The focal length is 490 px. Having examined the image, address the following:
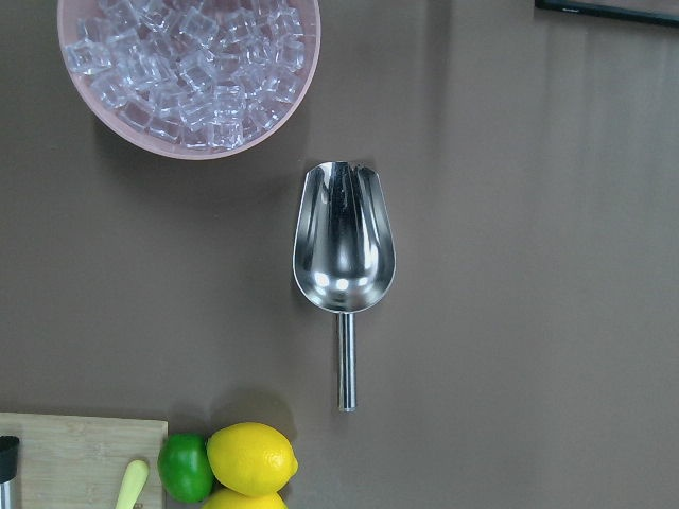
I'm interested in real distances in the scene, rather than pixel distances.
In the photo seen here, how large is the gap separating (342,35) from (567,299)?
0.357m

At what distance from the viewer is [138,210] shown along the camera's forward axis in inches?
18.97

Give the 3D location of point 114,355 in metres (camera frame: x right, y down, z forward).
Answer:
(-0.230, 0.105, 0.498)

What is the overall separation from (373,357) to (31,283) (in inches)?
13.85

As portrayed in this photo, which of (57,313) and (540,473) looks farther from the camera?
(540,473)

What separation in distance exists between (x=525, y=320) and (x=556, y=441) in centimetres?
14.5

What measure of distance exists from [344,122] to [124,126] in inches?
7.95

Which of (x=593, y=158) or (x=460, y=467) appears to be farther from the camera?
(x=460, y=467)

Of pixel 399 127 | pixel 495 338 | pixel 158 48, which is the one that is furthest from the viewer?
pixel 495 338

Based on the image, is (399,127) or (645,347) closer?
(399,127)

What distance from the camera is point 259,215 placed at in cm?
49.0

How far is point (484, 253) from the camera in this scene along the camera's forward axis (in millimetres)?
511

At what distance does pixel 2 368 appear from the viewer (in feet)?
1.616

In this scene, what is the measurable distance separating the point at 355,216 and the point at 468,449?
287 millimetres

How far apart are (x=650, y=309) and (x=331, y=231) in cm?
36.0

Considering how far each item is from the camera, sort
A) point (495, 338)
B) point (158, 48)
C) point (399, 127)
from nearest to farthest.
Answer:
point (158, 48) < point (399, 127) < point (495, 338)

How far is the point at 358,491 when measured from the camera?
0.535 m

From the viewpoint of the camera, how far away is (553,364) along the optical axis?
53.2 cm

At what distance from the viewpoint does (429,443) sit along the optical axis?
1.752 ft

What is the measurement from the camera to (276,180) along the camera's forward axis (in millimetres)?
487

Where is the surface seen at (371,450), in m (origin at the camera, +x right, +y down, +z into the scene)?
(0.034, 0.213, 0.530)

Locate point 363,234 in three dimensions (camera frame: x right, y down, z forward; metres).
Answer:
(0.022, -0.017, 0.472)

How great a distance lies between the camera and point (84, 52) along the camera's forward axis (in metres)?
0.378
